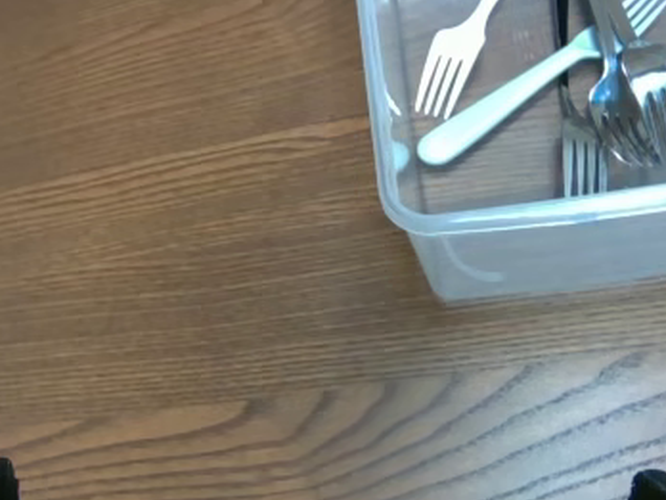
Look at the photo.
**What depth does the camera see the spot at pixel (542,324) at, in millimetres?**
It's about 286 mm away.

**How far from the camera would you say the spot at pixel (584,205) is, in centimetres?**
It's 20.7 cm away.

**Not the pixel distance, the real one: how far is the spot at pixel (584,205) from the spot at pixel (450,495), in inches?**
It comes to 5.3 in.

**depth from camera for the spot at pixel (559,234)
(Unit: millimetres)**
223 mm or so.

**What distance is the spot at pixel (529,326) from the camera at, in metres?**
It's roughly 0.287 m from the lens.

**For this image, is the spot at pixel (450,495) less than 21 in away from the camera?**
Yes

